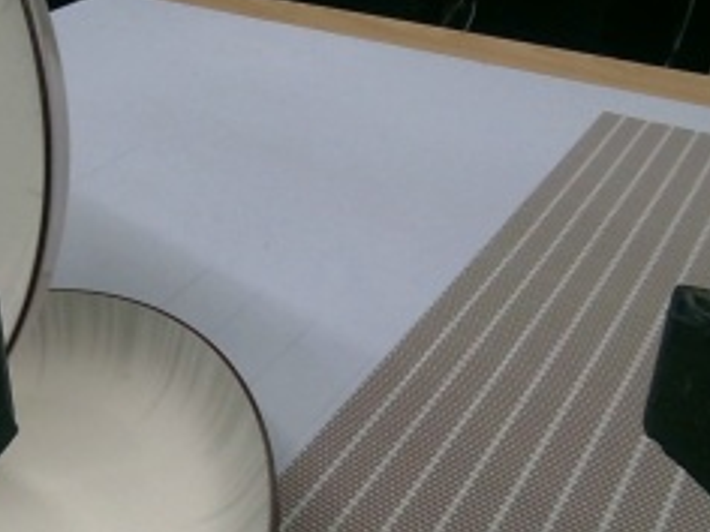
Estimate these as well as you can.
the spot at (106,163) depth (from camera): 371 mm.
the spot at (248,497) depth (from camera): 168 mm.
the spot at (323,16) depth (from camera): 586 mm.
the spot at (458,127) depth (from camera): 396 mm.
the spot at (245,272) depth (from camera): 292 mm.
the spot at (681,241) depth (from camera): 306 mm.
